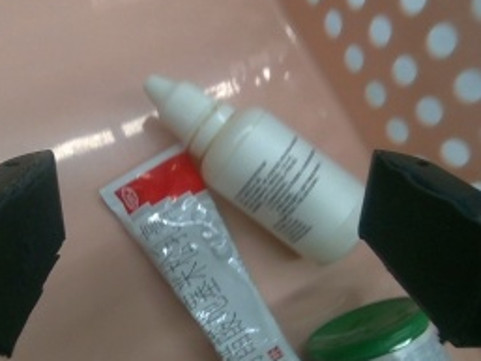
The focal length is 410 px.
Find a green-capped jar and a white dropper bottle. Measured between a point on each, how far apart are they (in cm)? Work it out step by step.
Green-capped jar: pixel (377, 343), depth: about 10.9 cm
White dropper bottle: pixel (262, 174), depth: about 12.2 cm
Gap in the image plane: about 5.4 cm
Depth gap = 12.2 - 10.9 = 1.3 cm
Straight-line distance = sqrt(gap in the image plane^2 + depth gap^2) = sqrt(5.4^2 + 1.3^2) = 5.6 cm
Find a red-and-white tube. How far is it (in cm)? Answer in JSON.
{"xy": [206, 277], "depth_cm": 12.7}
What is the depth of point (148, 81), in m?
0.135
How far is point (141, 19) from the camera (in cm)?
16.0
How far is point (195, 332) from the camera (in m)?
0.138
